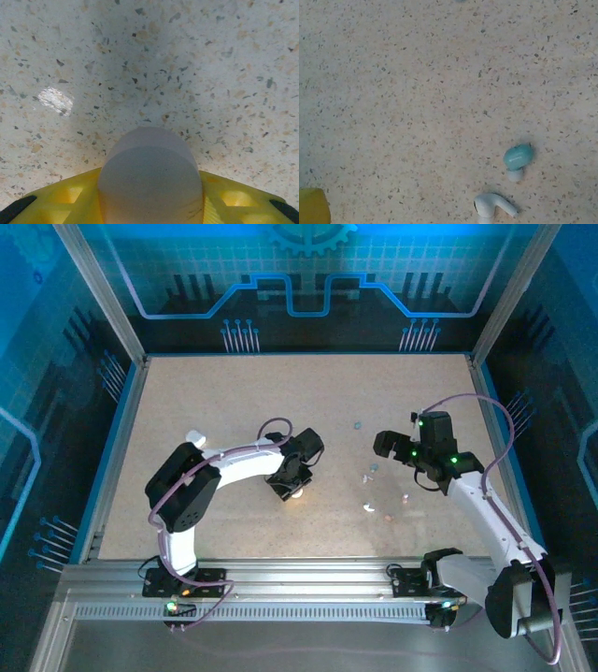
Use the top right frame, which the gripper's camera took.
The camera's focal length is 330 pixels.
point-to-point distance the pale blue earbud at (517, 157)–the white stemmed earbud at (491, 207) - 41 mm
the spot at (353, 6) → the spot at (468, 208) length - 230 mm
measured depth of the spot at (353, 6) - 338 mm
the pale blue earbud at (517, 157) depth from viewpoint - 225 mm
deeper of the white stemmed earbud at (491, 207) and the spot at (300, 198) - the white stemmed earbud at (491, 207)
